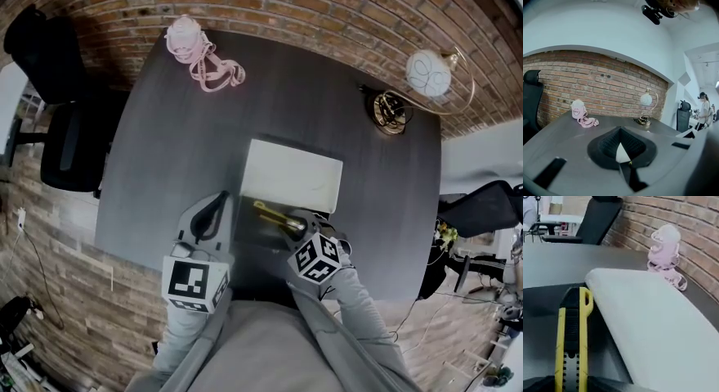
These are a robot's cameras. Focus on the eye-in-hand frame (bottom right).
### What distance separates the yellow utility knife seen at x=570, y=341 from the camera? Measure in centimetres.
9.9 cm

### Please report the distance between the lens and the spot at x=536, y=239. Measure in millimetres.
2562 mm

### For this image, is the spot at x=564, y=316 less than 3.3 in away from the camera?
No

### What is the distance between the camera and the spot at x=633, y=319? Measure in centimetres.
11.9 cm

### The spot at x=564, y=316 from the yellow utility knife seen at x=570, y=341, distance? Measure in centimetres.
2.3 cm

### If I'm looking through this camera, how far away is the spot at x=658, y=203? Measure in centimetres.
72.6 cm

